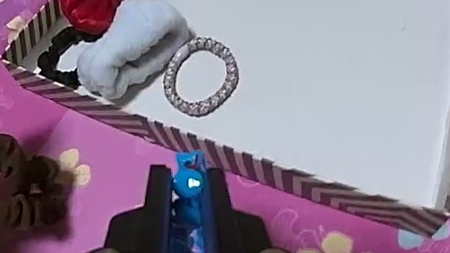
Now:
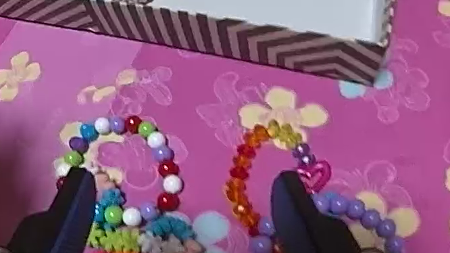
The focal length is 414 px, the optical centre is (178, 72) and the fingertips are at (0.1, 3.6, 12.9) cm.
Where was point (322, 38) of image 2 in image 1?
[390, 202]
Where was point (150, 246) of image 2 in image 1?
out of view
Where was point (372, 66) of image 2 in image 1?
[434, 227]
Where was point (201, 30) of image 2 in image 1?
[264, 169]
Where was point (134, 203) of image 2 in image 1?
out of view
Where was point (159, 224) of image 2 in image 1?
out of view
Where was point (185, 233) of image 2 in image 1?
out of view
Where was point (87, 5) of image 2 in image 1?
[144, 123]
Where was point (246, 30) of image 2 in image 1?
[312, 182]
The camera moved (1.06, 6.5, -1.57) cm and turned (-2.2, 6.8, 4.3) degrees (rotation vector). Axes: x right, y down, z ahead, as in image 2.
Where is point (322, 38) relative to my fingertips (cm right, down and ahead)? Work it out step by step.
In image 1: (390, 202)
Lens distortion: too large to triangulate
Depth by eye ≈ 20.1 cm
Right of the camera ≈ 7.3 cm
Down from the camera ≈ -1.7 cm
Offset = (right, down, depth) - fingertips = (7.3, -1.7, 20.1) - (0.1, 3.6, 12.9) = (7.2, -5.3, 7.2) cm
Between the fingers? no
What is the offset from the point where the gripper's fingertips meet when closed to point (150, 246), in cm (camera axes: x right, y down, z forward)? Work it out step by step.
In image 1: out of view, so can't triangulate
Depth by eye ≈ 17.5 cm
Right of the camera ≈ -1.3 cm
Down from the camera ≈ 7.8 cm
Offset = (right, down, depth) - fingertips = (-1.3, 7.8, 17.5) - (0.1, 3.6, 12.9) = (-1.4, 4.2, 4.6) cm
Between the fingers? no
